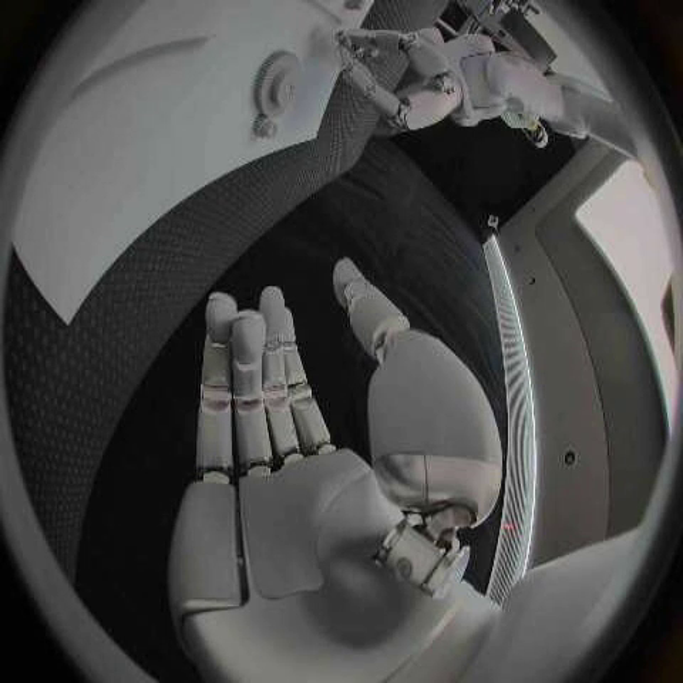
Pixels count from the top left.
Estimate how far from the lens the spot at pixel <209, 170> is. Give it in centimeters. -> 13.4 centimeters
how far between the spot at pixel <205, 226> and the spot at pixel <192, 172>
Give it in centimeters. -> 7.3 centimeters
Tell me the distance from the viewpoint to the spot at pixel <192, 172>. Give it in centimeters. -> 11.7 centimeters
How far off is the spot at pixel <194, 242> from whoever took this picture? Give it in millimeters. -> 178 millimeters
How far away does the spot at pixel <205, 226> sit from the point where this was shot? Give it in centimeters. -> 18.3 centimeters
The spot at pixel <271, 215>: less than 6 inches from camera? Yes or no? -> No
